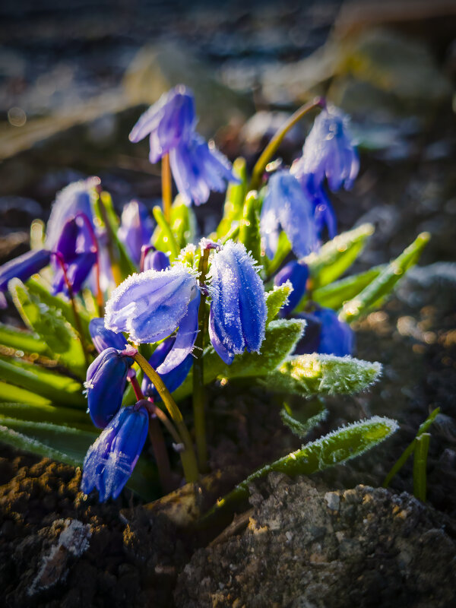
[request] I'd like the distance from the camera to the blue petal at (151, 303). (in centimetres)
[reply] 8.7 cm.
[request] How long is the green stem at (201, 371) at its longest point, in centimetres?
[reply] 3.1 cm.
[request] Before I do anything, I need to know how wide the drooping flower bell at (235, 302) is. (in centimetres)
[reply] 0.6 cm.
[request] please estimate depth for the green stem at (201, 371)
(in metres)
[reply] 0.100 m.
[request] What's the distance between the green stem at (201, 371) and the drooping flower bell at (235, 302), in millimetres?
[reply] 16 mm.
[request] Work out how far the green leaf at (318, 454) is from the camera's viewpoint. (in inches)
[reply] 3.8 in.
